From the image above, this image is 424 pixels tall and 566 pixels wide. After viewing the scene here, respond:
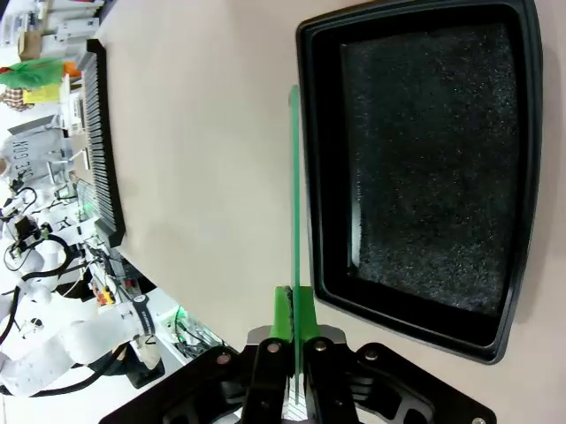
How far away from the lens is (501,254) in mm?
138

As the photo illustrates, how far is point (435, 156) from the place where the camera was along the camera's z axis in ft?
0.51

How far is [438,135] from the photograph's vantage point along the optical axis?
15.1 centimetres

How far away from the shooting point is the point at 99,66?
0.56 m

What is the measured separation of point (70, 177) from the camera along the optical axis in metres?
2.45

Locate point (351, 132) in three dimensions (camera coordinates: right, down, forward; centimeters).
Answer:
(4.2, -5.4, 19.2)

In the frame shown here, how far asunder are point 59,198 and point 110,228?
2.46m

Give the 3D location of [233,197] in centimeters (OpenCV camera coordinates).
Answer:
(-5.2, -2.2, 32.3)

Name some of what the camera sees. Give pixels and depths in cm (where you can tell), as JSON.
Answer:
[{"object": "rack", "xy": [104, 142], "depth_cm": 60.9}, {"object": "PCB", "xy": [294, 195]}, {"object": "table", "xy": [204, 132], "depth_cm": 33.2}]

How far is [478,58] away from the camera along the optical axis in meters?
0.12

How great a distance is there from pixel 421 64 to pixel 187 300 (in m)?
0.48

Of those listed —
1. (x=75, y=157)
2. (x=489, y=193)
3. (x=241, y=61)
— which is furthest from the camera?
(x=75, y=157)

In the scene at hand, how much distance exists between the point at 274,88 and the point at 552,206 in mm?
212

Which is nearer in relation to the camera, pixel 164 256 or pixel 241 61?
pixel 241 61

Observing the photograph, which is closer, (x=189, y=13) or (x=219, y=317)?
(x=189, y=13)

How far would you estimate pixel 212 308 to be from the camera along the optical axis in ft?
1.43

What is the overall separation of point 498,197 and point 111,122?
2.283 ft

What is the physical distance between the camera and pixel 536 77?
93mm
